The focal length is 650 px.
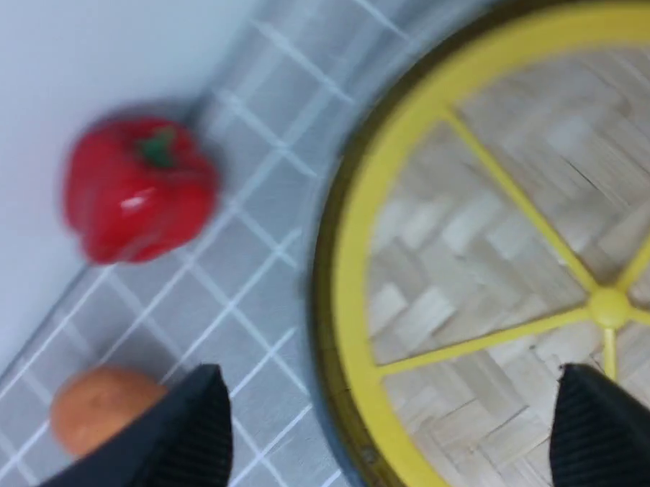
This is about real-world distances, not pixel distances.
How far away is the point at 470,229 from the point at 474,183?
0.062 ft

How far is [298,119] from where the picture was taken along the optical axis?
0.357m

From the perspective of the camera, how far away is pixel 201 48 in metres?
0.326

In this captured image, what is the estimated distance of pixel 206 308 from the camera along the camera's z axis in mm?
378

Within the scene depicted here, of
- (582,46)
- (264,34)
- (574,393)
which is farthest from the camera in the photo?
(264,34)

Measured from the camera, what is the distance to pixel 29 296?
37.7 centimetres

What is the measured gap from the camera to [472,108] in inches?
10.32

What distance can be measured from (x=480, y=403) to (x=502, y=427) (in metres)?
0.012

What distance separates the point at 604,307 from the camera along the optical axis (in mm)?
236

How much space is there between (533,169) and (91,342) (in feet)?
0.930

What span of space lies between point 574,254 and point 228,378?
0.209 meters

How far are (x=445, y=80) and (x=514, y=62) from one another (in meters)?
0.028

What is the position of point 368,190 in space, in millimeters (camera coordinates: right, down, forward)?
(19, -23, 280)

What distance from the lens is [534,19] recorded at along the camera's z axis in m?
0.250

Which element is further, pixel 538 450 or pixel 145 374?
pixel 145 374

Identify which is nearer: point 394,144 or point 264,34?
point 394,144

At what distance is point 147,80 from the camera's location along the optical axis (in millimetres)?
316

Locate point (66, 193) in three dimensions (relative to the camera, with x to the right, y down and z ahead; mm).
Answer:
(-130, -25, 342)

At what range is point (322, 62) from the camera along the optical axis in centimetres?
35.2

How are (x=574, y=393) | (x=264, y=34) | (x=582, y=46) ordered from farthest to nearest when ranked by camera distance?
(x=264, y=34) > (x=582, y=46) > (x=574, y=393)

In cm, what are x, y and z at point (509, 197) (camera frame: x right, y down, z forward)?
(7.4, -1.9, 25.7)

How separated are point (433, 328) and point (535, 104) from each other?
0.326ft
